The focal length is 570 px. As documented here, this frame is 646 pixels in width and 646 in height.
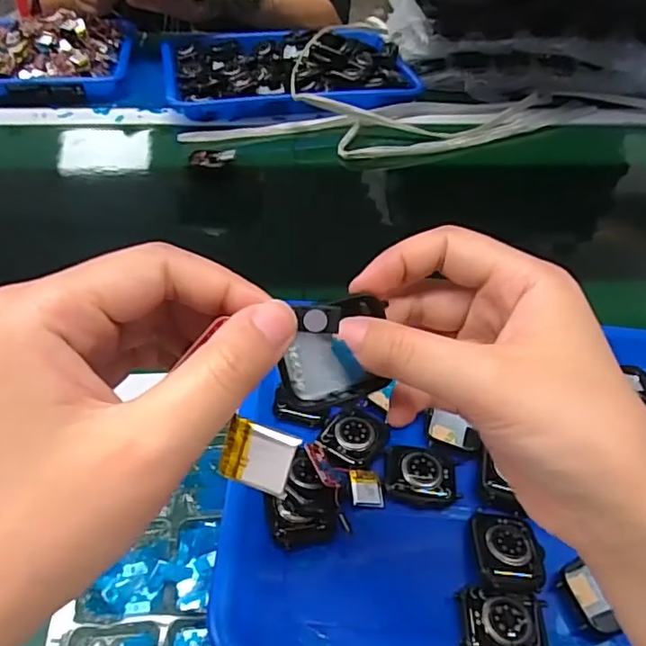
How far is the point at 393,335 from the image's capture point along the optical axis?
190 mm

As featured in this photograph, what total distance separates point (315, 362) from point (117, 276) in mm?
84

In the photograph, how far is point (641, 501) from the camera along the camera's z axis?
6.57 inches

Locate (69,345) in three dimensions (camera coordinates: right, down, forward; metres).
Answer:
(-0.062, 0.005, 0.140)

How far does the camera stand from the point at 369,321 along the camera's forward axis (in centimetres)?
20.0

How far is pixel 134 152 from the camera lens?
7.556 feet

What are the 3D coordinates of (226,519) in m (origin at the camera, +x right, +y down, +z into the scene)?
(-0.050, 0.101, 0.291)

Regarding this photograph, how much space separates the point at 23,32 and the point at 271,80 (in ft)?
1.164

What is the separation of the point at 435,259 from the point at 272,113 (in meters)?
0.559

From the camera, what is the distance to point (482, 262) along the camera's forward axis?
0.204 meters

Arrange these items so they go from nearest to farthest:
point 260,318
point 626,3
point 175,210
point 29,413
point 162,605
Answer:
point 29,413 → point 260,318 → point 162,605 → point 626,3 → point 175,210

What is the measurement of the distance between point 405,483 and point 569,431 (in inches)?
6.91

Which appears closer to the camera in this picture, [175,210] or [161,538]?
[161,538]

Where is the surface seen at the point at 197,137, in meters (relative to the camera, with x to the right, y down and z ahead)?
(-0.144, -0.213, 0.651)

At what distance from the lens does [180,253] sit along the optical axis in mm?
158

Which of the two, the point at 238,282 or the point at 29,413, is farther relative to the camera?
the point at 238,282

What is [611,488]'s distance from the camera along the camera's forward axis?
0.547ft

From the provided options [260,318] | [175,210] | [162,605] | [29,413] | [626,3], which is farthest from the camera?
[175,210]

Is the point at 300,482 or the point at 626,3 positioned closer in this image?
the point at 300,482

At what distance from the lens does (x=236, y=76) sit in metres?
0.725

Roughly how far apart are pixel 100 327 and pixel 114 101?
0.721 metres

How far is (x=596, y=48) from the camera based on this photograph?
27.94 inches

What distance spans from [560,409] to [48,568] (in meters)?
0.143
